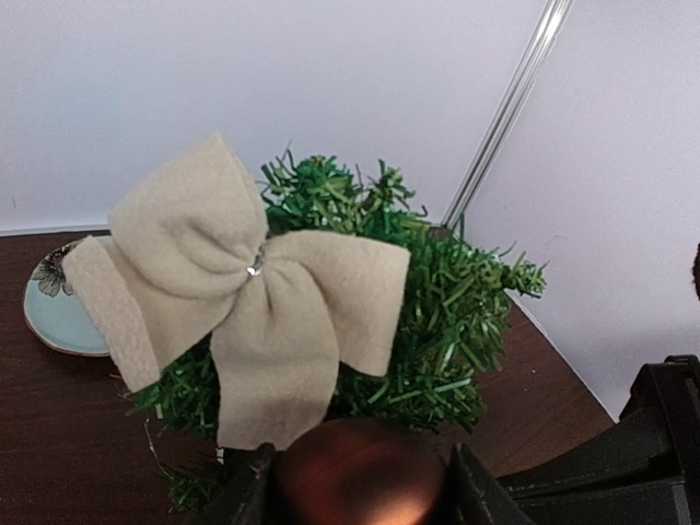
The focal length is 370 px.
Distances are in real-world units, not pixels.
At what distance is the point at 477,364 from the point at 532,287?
41 millimetres

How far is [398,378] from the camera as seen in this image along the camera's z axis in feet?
0.425

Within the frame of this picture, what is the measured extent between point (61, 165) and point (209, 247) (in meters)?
0.498

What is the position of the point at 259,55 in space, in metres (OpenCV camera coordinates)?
(-0.138, -0.305, 0.438)

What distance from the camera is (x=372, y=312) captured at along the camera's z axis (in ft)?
0.371

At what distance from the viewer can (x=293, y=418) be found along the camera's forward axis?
0.367 feet

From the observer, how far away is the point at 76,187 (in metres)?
0.417

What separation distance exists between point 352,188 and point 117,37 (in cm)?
44.2

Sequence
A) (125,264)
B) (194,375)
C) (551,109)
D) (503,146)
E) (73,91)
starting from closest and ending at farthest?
(125,264)
(194,375)
(73,91)
(551,109)
(503,146)

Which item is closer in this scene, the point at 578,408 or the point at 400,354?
the point at 400,354

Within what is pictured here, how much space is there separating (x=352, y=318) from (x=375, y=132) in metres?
0.568

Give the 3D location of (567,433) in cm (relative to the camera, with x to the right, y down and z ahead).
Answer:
(30.5, 23.3, 44.8)

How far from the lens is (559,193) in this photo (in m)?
0.637

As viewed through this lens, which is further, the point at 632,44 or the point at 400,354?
the point at 632,44

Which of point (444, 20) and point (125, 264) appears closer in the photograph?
point (125, 264)

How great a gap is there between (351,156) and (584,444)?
60.1cm

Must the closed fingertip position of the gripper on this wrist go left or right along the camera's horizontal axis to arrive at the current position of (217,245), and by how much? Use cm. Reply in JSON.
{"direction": "left", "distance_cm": 4.0}

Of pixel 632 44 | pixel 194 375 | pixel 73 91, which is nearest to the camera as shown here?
pixel 194 375

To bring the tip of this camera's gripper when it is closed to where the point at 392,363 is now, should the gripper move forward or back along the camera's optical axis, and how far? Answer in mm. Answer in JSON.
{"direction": "forward", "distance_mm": 38}

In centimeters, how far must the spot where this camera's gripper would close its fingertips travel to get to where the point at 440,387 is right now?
4.4

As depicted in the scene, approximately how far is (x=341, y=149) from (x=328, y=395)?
55.8 cm

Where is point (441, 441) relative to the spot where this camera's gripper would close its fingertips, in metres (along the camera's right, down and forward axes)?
(0.092, 0.137, 0.292)

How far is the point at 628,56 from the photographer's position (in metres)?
0.467

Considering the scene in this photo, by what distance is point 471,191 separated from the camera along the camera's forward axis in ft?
2.649

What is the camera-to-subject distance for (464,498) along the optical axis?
0.218 feet

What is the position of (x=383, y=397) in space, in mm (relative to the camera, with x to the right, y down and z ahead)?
(9, 45, 130)

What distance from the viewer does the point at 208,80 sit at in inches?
16.84
